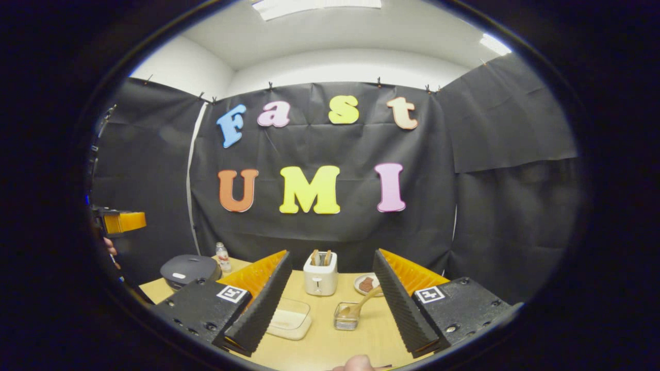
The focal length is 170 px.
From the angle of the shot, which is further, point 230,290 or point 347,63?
point 347,63

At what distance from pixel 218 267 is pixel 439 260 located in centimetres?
126.7

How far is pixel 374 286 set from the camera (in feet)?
1.99

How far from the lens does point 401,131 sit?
3.190 ft

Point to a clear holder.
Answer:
[346, 317]

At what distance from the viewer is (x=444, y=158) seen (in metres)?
0.93

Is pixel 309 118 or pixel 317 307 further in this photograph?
pixel 309 118

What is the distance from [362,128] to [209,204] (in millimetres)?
1204

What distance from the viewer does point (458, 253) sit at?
0.78 meters

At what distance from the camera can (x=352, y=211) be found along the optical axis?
946 mm

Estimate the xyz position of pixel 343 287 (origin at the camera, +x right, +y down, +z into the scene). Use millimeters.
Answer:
(52, 515, 636)

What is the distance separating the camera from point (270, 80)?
1100mm

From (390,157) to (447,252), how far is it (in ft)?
2.80

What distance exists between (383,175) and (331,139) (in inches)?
15.85

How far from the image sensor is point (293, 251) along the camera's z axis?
3.047ft

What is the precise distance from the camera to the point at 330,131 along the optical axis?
3.240 feet

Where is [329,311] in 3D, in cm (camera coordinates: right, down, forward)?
(-1.2, 51.9, 45.4)
